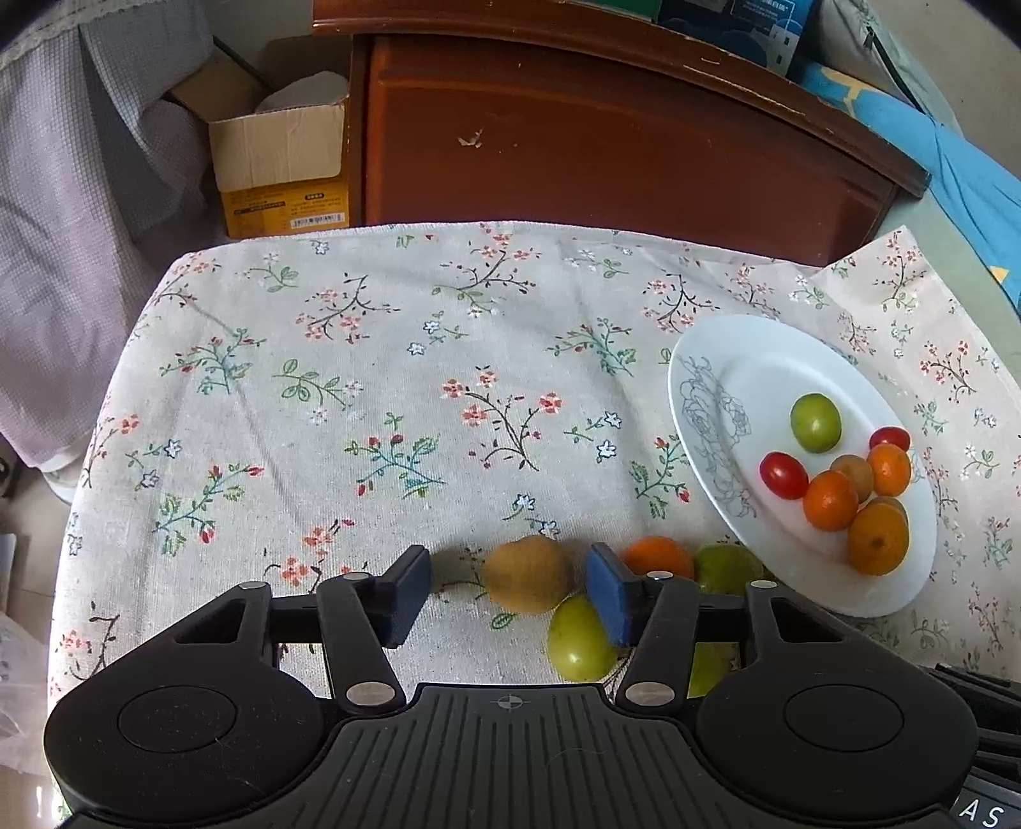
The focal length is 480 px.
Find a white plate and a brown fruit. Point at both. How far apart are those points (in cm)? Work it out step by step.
White plate: at (739, 372), depth ≈ 25.5 cm
Brown fruit: at (526, 574), depth ≈ 15.1 cm
Difference in the image plane ≈ 15.3 cm
Depth difference = 25.5 - 15.1 = 10.4 cm
Straight-line distance = sqrt(difference in the image plane^2 + depth difference^2) = sqrt(15.3^2 + 10.4^2) = 18.5 cm
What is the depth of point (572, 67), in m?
0.208
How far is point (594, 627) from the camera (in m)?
0.144
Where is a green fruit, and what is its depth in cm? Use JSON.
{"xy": [813, 416], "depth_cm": 21.8}
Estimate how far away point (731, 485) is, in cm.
19.7
